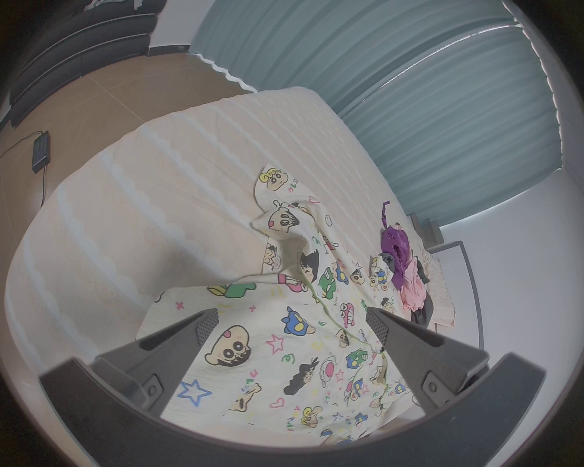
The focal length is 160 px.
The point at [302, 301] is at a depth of 20.7 cm.
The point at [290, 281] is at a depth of 20.4 cm.
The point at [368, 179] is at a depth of 70.3 cm.
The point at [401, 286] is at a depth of 49.1 cm.
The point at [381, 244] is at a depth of 51.7 cm.
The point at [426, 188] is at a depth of 126.7 cm.
